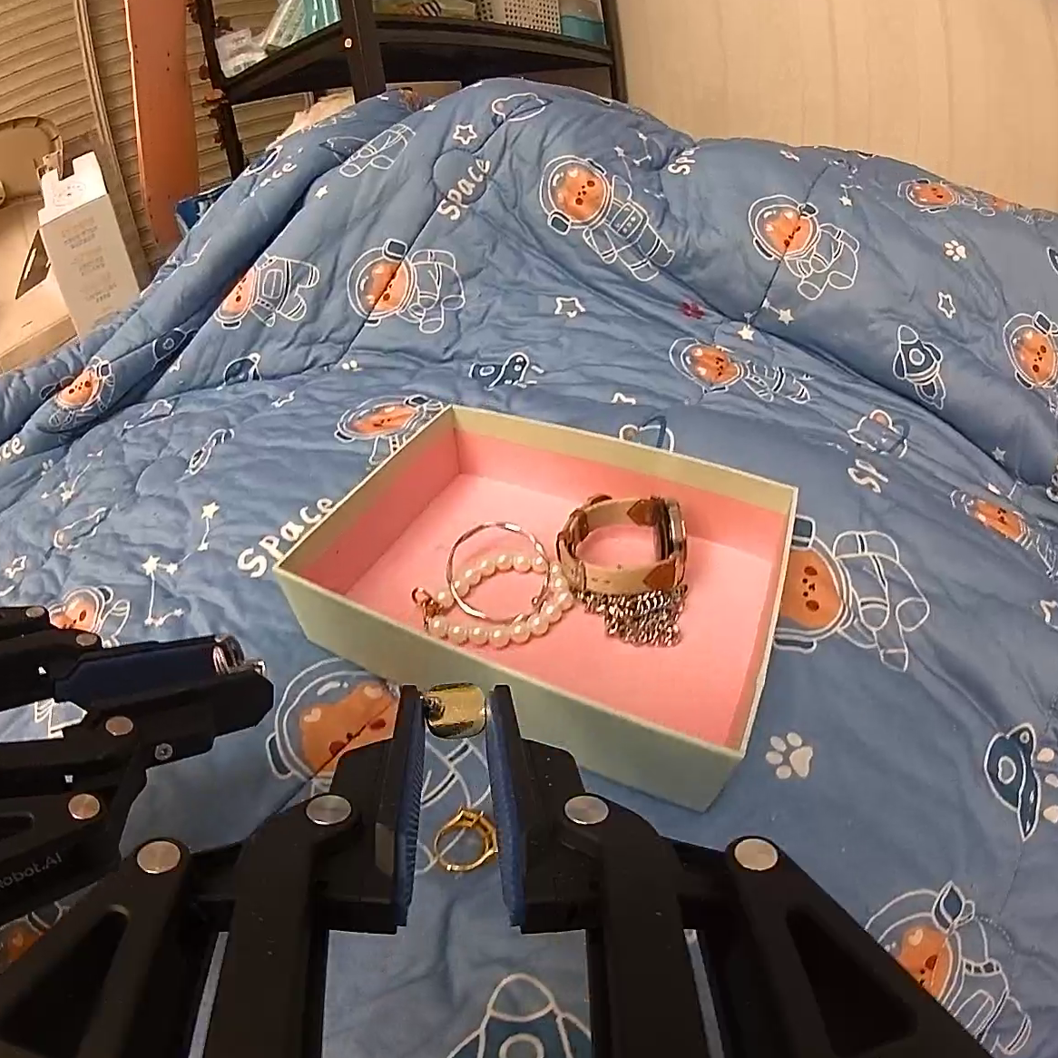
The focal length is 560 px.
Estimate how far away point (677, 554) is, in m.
0.236
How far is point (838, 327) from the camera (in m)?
0.344
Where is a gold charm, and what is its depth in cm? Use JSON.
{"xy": [455, 708], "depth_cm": 12.9}
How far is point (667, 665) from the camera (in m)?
0.231
